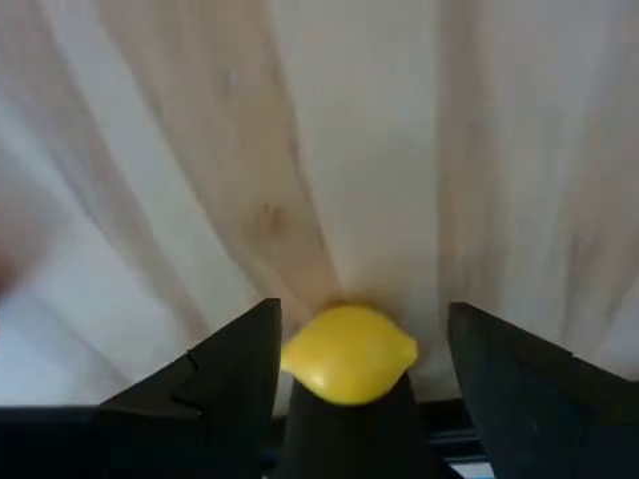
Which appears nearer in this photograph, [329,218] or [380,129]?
[380,129]

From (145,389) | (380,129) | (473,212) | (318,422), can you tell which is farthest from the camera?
(318,422)

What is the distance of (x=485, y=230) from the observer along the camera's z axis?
0.167 m

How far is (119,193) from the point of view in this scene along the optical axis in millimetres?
151

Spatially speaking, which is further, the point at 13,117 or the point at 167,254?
the point at 167,254

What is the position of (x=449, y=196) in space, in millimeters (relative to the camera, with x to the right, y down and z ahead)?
(47, -16, 154)

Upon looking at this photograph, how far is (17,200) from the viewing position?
15.3 cm

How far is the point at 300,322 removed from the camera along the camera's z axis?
0.690ft

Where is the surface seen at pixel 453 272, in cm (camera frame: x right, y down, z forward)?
(5.8, 1.4, 18.5)

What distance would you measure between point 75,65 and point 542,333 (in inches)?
9.14

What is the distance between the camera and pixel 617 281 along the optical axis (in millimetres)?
191

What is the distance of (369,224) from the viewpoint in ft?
0.537

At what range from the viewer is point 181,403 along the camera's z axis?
58mm

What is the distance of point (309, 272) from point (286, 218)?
0.032 metres

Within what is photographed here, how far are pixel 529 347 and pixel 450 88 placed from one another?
8.0 cm

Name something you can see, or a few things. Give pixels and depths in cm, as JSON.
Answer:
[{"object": "small yellow lemon", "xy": [350, 353], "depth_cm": 18.2}]

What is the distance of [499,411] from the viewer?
8.0cm

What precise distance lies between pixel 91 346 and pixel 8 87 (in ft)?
0.477
